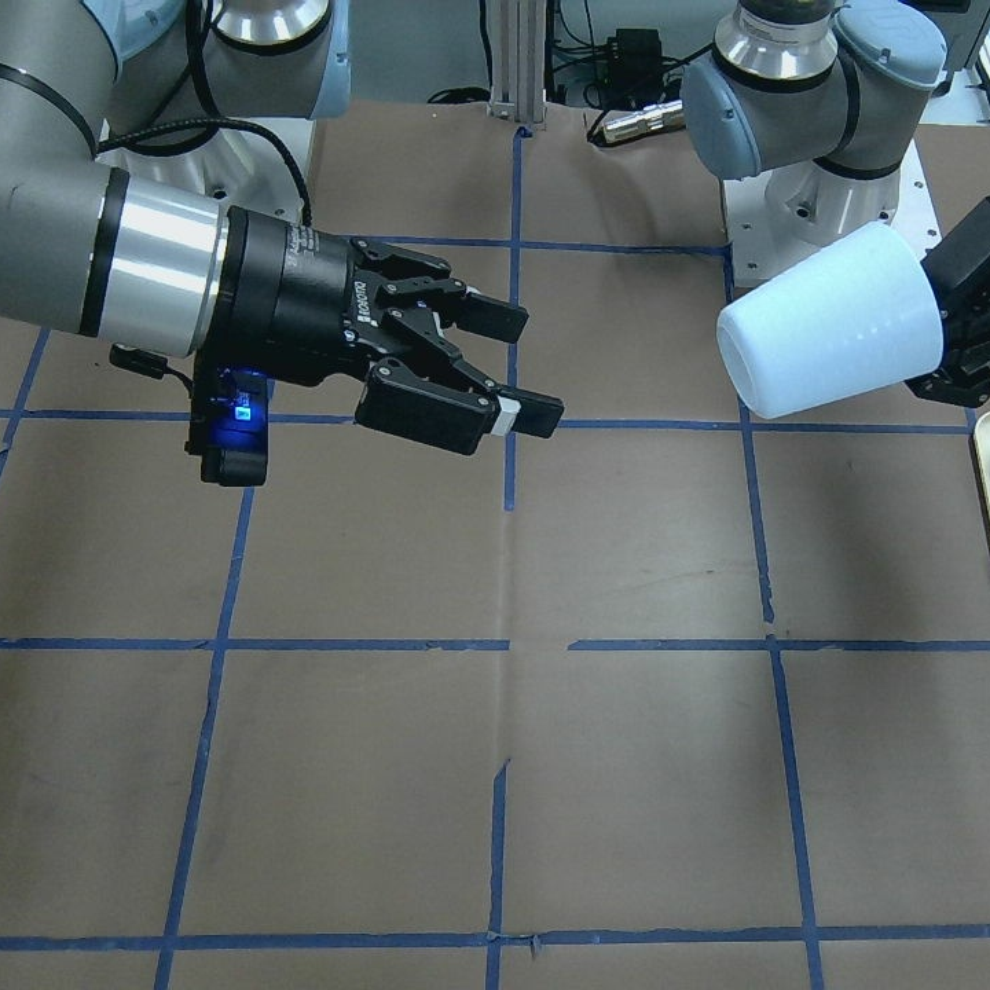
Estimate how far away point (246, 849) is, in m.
0.755
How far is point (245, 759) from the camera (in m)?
0.794
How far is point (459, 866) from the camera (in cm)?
75.5
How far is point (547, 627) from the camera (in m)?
0.862
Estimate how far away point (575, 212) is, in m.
1.114
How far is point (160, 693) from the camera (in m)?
0.813
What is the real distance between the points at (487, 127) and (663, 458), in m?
0.504
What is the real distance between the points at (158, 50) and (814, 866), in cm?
93.5
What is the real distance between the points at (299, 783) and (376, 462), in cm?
31.2
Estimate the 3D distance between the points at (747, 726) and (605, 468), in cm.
28.4
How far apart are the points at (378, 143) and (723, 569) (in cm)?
67.7
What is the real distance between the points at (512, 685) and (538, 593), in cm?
8.9
